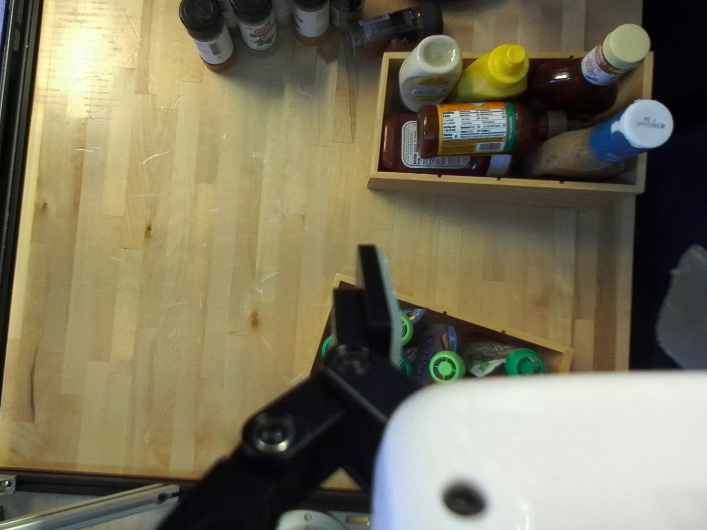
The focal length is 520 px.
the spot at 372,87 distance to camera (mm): 651
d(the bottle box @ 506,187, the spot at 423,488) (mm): 528
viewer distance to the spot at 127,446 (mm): 614
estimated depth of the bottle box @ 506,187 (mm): 566
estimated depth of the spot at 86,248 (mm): 621
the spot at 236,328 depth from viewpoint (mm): 629
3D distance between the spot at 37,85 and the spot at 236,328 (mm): 400
